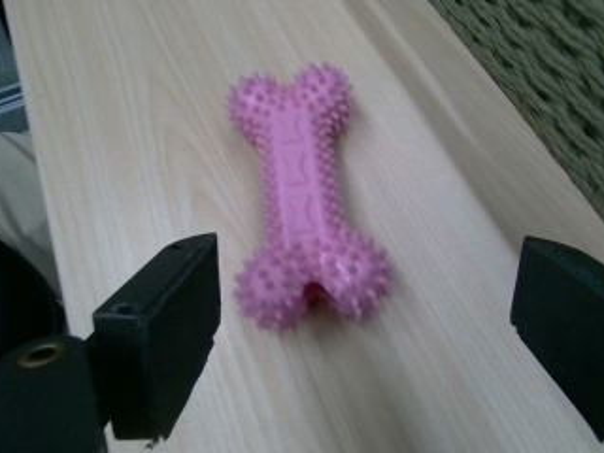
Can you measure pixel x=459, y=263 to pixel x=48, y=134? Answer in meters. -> Around 0.218 m.
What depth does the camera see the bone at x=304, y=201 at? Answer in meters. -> Around 0.158 m.
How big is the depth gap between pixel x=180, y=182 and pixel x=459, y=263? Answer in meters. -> Around 0.034 m.
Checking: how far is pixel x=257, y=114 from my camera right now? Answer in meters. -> Around 0.182 m.
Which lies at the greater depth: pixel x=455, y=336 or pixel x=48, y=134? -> Pixel x=48, y=134.
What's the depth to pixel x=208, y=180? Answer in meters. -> Around 0.201 m.
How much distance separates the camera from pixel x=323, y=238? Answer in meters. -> Around 0.150 m.
